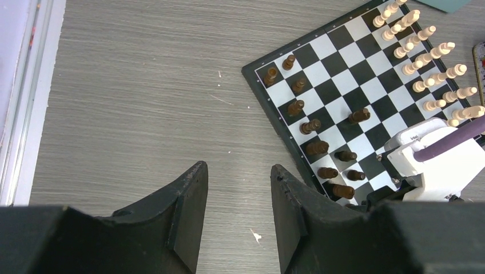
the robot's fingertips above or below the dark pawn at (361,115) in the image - below
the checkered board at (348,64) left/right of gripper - right
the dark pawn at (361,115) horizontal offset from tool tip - 6.4 inches right
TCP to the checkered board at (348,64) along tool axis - 9.6 inches
